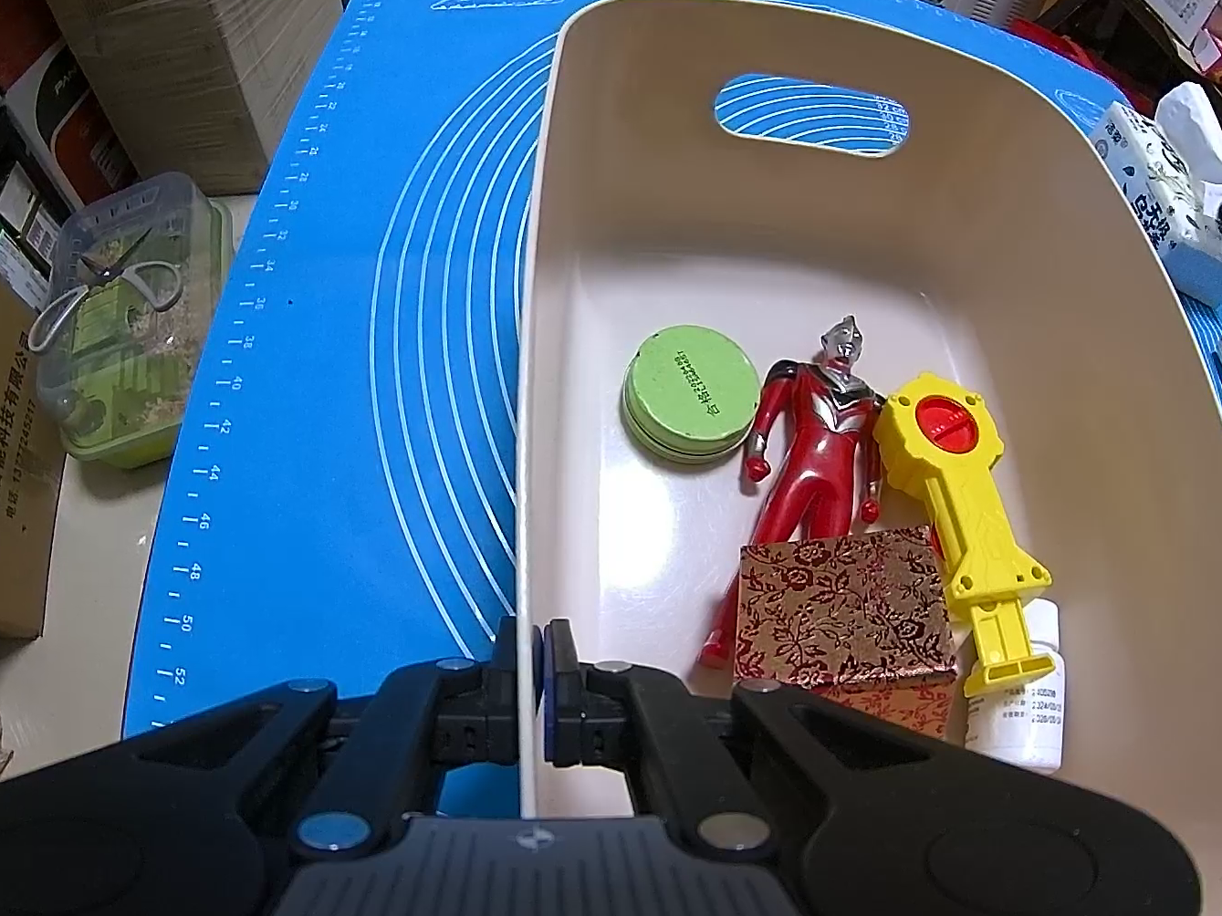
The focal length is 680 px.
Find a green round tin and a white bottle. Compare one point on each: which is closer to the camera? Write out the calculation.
Green round tin: pixel (689, 400), depth ≈ 23.2 cm
White bottle: pixel (1020, 715), depth ≈ 17.5 cm
Depths: 17.5 < 23.2
Closer: white bottle
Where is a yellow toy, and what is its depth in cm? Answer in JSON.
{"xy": [956, 495], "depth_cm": 19.2}
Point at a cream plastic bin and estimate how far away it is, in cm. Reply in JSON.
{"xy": [993, 240], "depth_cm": 22.8}
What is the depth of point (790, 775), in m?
0.07
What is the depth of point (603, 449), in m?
0.24
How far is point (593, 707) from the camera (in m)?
0.10
